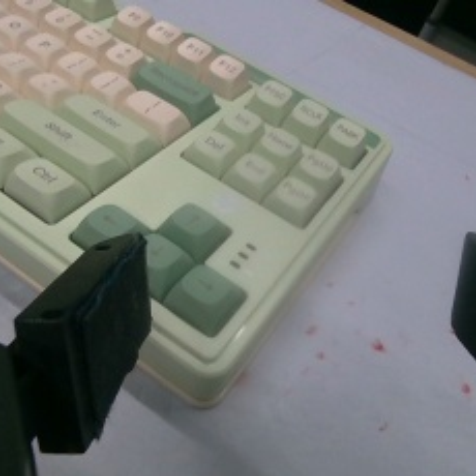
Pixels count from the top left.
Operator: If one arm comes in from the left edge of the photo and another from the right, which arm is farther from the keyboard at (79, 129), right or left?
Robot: right
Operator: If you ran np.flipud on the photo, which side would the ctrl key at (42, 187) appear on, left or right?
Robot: left
